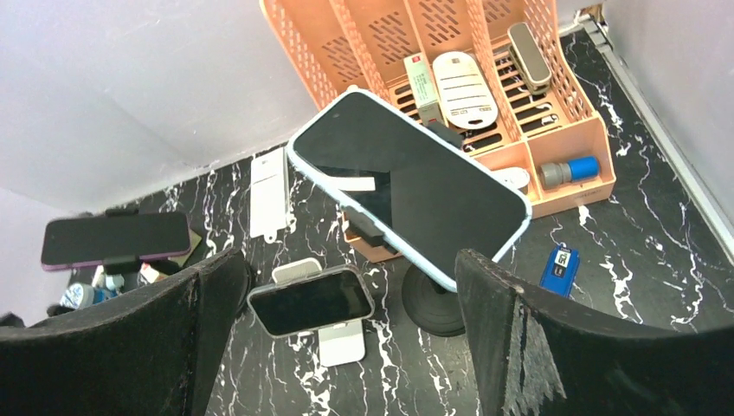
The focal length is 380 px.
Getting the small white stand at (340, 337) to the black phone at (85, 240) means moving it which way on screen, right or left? left
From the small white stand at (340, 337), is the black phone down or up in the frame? up
